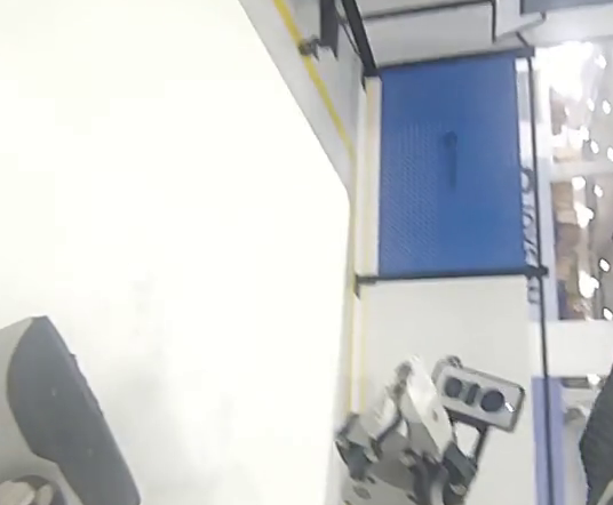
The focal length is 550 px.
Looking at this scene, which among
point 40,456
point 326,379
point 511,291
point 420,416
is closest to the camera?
point 40,456

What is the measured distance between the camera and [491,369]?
9.700ft

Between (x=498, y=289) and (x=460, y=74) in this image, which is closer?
(x=498, y=289)

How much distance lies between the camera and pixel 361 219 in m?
3.52

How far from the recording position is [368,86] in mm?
3847

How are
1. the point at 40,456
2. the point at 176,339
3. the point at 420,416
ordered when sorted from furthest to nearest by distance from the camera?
the point at 176,339
the point at 420,416
the point at 40,456

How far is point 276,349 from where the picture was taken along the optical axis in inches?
23.02

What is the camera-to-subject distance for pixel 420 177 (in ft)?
11.37

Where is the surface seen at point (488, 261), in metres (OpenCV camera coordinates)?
(1.061, 0.043, 3.136)

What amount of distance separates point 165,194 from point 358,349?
9.612ft

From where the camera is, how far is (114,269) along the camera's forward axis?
35.1cm

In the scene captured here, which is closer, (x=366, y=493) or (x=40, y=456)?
(x=40, y=456)

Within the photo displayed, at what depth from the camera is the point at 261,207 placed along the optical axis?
566 millimetres

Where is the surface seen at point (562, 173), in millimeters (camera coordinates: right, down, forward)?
(2612, -828, 5526)

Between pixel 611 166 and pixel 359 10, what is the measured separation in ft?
11.08

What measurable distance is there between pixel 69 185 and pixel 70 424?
247 millimetres

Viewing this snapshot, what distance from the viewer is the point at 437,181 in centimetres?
341.0

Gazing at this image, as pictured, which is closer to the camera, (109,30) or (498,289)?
(109,30)

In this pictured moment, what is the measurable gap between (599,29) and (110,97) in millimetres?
3487

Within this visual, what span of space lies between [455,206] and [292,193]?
2828 mm

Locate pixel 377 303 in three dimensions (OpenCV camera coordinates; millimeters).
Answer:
(435, 307, 3319)

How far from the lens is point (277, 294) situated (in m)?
0.60

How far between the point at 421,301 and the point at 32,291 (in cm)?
305.8
